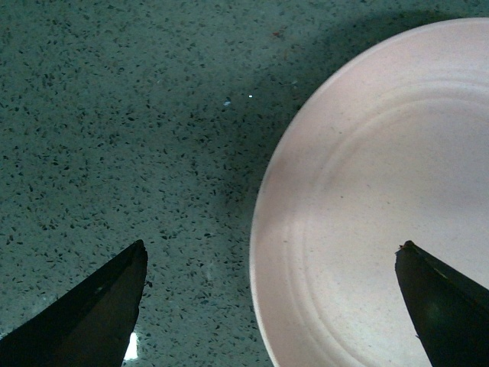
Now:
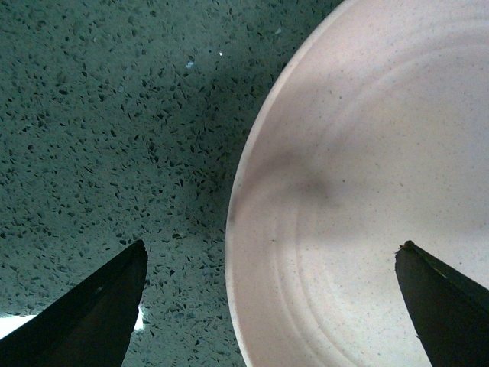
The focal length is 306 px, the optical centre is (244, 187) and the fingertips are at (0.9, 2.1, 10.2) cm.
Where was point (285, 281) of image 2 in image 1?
[293, 276]
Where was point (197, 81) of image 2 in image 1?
[231, 115]
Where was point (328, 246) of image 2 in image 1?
[328, 249]
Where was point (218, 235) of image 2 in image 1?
[240, 236]
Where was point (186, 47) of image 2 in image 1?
[225, 91]
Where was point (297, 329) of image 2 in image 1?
[302, 317]
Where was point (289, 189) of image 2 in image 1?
[299, 202]
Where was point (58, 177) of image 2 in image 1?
[120, 182]
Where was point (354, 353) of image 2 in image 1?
[349, 343]
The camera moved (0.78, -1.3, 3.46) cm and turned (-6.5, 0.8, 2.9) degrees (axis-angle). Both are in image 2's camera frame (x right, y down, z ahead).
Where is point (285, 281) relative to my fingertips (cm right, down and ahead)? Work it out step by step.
Match in image 1: (293, 276)
Lens distortion: small
With the camera's turn undone = (293, 276) rotated by (6.5, -0.8, -2.9) degrees = (291, 237)
Parallax in y = 237 − 281 = -44 px
Pixels from centre = 237 − 187 = 50 px
Depth = (focal length × move down − pixels from centre × move ahead) ÷ parallax = (306 × (-1.3) − 50 × 3.46) ÷ (-44) = (-397.8 − 173) ÷ (-44) = -570.8 ÷ (-44) = 13.0 cm
Right of the camera = (x − centre x) × depth ÷ focal length = (285 − 244) × 13.0 ÷ 306 = 1.7 cm
Down from the camera = (y − centre y) × depth ÷ focal length = (281 − 187) × 13.0 ÷ 306 = 4.0 cm
Offset = (right, down, depth) − fingertips = (1.7, 4.0, 13.0) − (0.9, 2.1, 10.2) = (0.8, 1.9, 2.8) cm
Between the fingers? no
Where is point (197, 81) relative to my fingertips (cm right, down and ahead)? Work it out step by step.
Match in image 1: (231, 115)
Lens distortion: small
With the camera's turn undone = (231, 115) rotated by (6.5, -0.8, -2.9) degrees = (222, 78)
Parallax in x = 222 − 197 = 25 px
Pixels from centre = 222 − 244 = -22 px
Depth = (focal length × move right − pixels from centre × move ahead) ÷ parallax = (306 × 0.78 − (-22) × 3.46) ÷ 25 = (238.68 − (-76.12)) ÷ 25 = 314.8 ÷ 25 = 12.6 cm
Right of the camera = (x − centre x) × depth ÷ focal length = (197 − 244) × 12.6 ÷ 306 = -1.9 cm
Down from the camera = (y − centre y) × depth ÷ focal length = (81 − 187) × 12.6 ÷ 306 = -4.4 cm
Offset = (right, down, depth) − fingertips = (-1.9, -4.4, 12.6) − (0.9, 2.1, 10.2) = (-2.8, -6.5, 2.4) cm
Between the fingers? no
